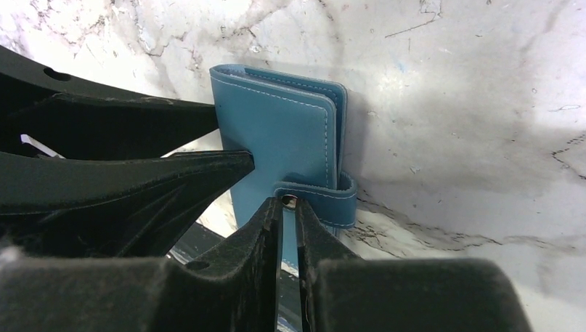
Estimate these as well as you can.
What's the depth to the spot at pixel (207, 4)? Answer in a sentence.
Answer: The depth is 16.0 centimeters.
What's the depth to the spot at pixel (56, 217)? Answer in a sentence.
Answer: The depth is 11.2 centimeters.
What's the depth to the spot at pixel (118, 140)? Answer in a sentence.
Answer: The depth is 15.5 centimeters.
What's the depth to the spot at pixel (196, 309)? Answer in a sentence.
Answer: The depth is 4.4 centimeters.
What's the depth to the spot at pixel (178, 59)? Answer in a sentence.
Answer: The depth is 19.6 centimeters.
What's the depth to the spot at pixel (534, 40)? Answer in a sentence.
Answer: The depth is 8.5 centimeters.
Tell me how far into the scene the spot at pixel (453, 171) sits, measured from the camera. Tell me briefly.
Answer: Maybe 11.6 centimeters.
